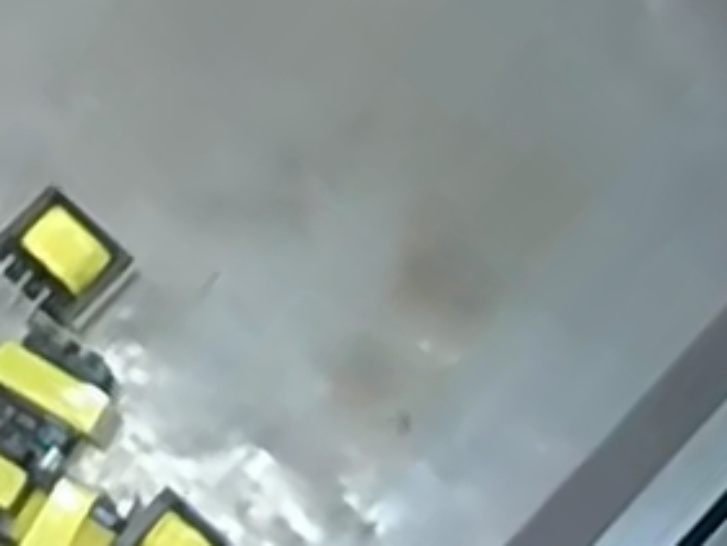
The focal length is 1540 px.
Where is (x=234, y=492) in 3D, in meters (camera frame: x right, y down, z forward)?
(-0.026, 0.045, 0.313)

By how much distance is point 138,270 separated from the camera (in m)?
0.321

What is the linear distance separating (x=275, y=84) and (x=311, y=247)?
3.7 centimetres

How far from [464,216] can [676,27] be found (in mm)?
65

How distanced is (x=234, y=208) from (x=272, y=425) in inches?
1.85

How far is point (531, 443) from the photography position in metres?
0.319

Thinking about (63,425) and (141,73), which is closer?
(63,425)

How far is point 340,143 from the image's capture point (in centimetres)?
33.4

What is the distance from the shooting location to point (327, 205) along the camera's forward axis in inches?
13.01

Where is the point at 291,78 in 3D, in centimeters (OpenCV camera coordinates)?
(-1.6, -4.2, 33.4)

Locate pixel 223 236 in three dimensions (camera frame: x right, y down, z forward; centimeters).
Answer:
(-2.9, -0.8, 32.5)

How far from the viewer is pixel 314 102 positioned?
1.096 feet

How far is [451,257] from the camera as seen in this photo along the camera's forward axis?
1.084 ft

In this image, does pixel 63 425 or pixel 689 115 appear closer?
pixel 63 425

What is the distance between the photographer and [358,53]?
1.106ft

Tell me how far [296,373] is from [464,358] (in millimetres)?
35

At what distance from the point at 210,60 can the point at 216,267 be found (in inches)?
1.81

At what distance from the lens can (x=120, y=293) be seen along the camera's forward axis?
320 mm

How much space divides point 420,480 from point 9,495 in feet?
0.272

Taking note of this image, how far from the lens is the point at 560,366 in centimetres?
32.4
